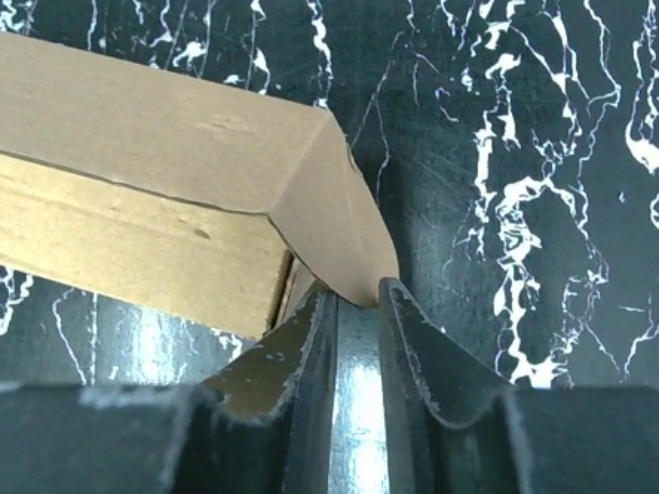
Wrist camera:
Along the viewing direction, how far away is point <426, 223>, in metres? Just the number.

0.349

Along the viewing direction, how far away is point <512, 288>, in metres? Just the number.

0.348

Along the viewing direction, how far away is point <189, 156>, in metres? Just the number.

0.139

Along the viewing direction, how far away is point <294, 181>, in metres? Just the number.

0.140

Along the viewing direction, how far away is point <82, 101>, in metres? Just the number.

0.152

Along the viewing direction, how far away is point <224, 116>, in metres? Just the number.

0.155

